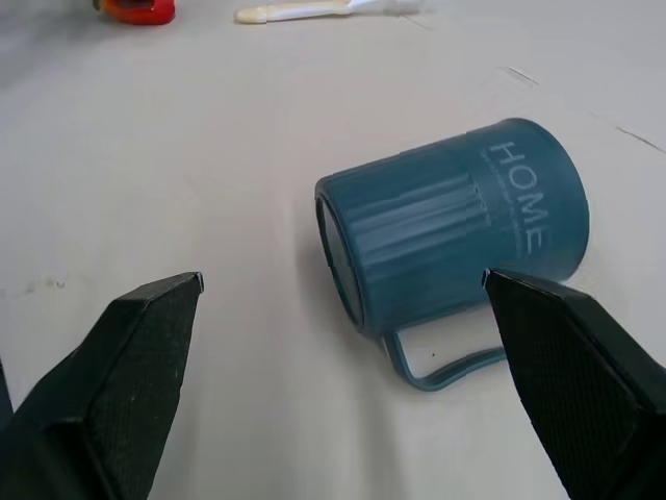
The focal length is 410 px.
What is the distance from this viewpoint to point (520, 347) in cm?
8.4

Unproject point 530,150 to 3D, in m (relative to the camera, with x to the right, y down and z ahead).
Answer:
(0.077, -0.038, 0.156)

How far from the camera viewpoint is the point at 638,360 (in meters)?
0.060

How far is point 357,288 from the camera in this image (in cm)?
14.7

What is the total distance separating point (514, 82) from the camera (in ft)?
1.007

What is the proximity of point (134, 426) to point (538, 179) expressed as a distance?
0.149m

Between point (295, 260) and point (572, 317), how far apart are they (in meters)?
0.158

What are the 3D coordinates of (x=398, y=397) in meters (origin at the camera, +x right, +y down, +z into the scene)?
(0.029, 0.061, 0.169)

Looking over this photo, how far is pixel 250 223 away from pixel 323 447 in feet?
0.410

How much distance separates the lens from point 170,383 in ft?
0.262

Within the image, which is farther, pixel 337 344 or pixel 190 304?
pixel 337 344

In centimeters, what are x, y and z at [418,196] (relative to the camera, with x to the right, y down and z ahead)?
(3.3, -1.9, 15.1)

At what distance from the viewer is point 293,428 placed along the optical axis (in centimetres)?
16.3

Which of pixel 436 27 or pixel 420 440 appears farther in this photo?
pixel 436 27

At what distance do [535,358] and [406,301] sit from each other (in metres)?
0.072

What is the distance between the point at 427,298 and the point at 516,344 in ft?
0.212

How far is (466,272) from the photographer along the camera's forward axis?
150 millimetres

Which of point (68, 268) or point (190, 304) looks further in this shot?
point (68, 268)

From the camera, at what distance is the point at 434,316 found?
15.7cm

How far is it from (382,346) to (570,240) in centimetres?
8.6

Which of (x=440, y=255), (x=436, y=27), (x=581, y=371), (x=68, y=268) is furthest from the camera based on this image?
(x=436, y=27)

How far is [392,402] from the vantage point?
0.168m

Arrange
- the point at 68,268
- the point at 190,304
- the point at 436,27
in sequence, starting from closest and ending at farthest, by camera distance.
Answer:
1. the point at 190,304
2. the point at 68,268
3. the point at 436,27
